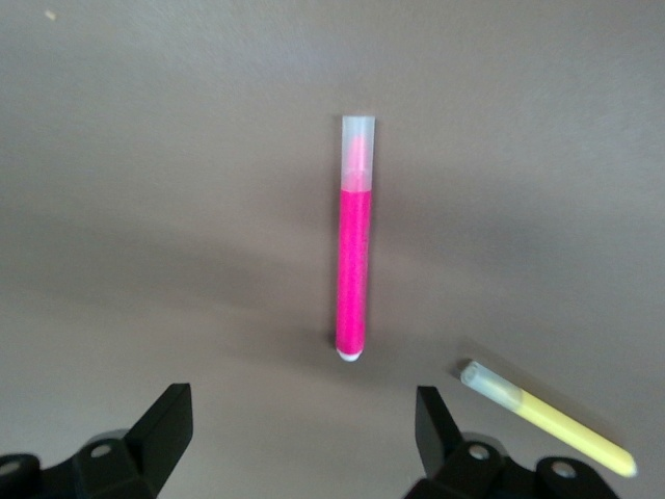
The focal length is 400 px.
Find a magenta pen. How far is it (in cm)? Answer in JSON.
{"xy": [356, 127], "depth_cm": 18.7}
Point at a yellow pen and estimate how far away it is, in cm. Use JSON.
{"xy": [476, 376], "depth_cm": 23.6}
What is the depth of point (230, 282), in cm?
22.5
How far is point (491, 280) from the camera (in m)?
0.22
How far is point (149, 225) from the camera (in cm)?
21.5
